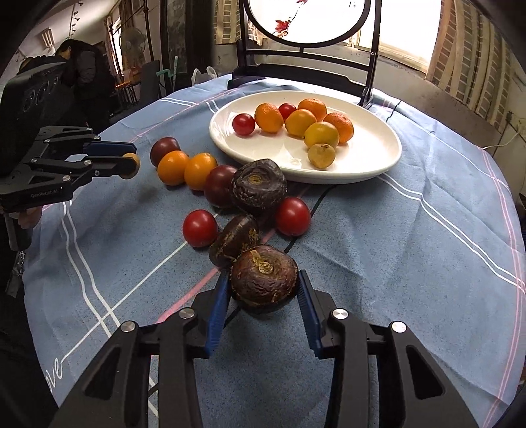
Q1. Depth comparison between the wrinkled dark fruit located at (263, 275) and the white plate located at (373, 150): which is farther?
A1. white plate

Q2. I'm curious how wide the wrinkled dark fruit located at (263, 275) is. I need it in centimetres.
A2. 3.7

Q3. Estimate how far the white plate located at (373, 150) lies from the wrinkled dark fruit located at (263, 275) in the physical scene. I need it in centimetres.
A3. 22.8

